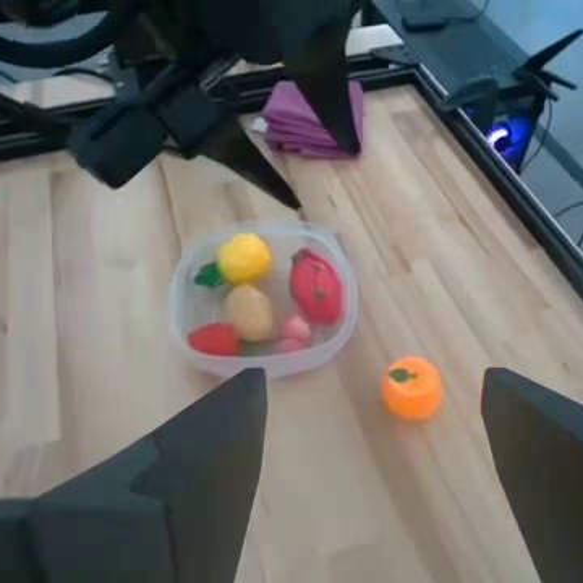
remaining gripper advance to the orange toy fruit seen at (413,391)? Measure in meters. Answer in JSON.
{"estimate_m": 0.289}

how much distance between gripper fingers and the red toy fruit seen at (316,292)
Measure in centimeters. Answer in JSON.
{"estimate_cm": 39.8}

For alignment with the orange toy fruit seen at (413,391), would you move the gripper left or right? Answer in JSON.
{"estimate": "right"}

